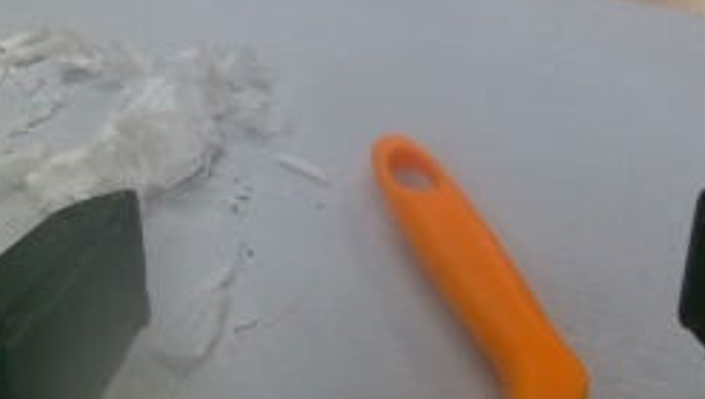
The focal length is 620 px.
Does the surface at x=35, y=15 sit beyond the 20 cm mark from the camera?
yes
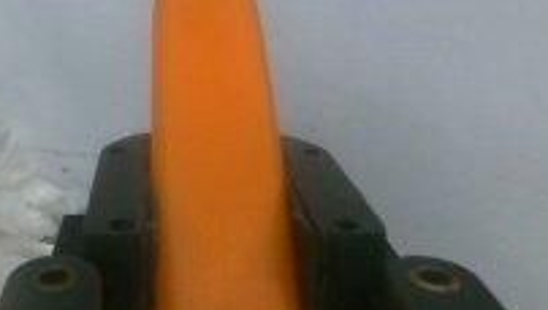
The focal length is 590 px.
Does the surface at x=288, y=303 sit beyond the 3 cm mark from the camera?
yes
